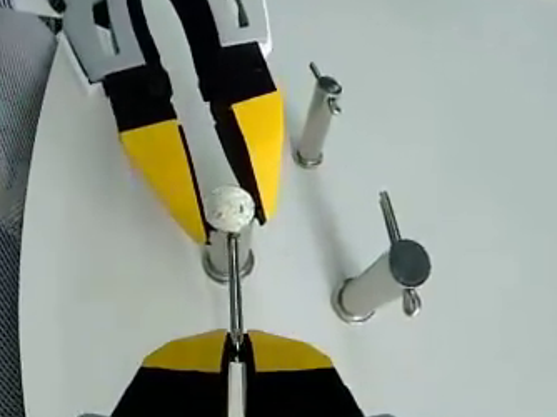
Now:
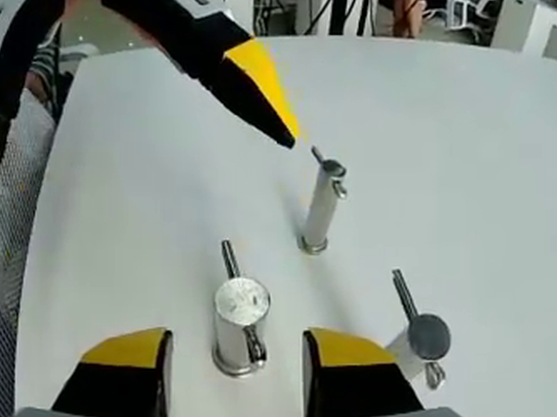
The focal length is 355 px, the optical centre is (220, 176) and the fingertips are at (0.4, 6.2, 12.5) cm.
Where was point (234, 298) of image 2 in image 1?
[222, 205]
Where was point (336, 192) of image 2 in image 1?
[330, 109]
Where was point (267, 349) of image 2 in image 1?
[256, 258]
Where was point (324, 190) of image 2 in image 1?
[319, 107]
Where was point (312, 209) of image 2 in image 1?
[308, 124]
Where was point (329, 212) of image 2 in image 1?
[324, 128]
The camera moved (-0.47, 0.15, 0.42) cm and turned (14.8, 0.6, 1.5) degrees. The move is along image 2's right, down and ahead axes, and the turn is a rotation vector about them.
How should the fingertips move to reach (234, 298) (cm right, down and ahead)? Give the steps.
In image 1: (222, 205)
Lens distortion: too large to triangulate
Depth by eye ≈ 11.8 cm
Right of the camera = (x - centre x) × depth / focal length = (234 - 220) × 11.8 / 355 = 0.5 cm
Down from the camera = (y - centre y) × depth / focal length = (298 - 176) × 11.8 / 355 = 4.1 cm
From the fingertips = (right, down, depth) - fingertips = (0.5, 4.1, 11.8) - (0.4, 6.2, 12.5) = (0.1, -2.1, -0.7) cm
Would the fingertips close on that exact spot? no
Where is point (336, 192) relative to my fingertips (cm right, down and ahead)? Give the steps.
In image 1: (330, 109)
Lens distortion: small
Without the rotation = (330, 109) rotated by (-14.8, -0.6, -1.5) degrees = (324, 199)
Shift in x = 324 - 336 = -12 px
Pixels from centre = 324 - 220 = 104 px
Depth = (focal length × move right - pixels from centre × move ahead) / shift = (355 × (-0.47) - 104 × 0.42) / (-12) = (-166.85 - 43.68) / (-12) = -210.53 / (-12) = 17.5 cm
Right of the camera ≈ 6.0 cm
Down from the camera ≈ 0.8 cm
From the fingertips = (right, down, depth) - fingertips = (6.0, 0.8, 17.5) - (0.4, 6.2, 12.5) = (5.6, -5.4, 5.0) cm
Would the fingertips close on that exact spot? no
